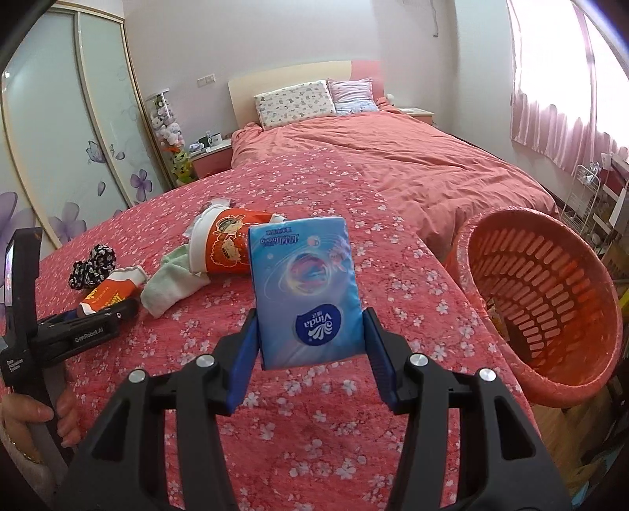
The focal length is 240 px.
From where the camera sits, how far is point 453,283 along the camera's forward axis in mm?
180

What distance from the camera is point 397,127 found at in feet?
4.75

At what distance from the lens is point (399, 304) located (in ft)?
0.57

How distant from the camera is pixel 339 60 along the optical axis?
5.838 feet

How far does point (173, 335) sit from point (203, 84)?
2412 millimetres

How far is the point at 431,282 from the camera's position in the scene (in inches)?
7.24

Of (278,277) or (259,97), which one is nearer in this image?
(278,277)

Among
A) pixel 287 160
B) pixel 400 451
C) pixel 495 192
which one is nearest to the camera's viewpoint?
pixel 400 451

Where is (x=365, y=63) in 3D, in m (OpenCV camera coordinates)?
(0.523, -1.925, 1.800)

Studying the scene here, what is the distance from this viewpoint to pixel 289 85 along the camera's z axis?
179.7 centimetres

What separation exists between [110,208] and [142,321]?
62.82 inches

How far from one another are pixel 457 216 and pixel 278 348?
726 millimetres

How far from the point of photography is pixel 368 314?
0.11 metres

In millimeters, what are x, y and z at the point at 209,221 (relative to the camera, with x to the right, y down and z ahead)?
(-99, -34, 214)

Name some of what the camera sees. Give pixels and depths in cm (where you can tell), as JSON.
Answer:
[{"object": "orange plastic basket", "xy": [550, 389]}, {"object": "blue tissue pack", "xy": [311, 291], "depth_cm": 10.9}]

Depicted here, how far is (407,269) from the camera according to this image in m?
0.20

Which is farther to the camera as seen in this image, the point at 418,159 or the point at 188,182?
the point at 188,182

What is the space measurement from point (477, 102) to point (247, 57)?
2.47 metres
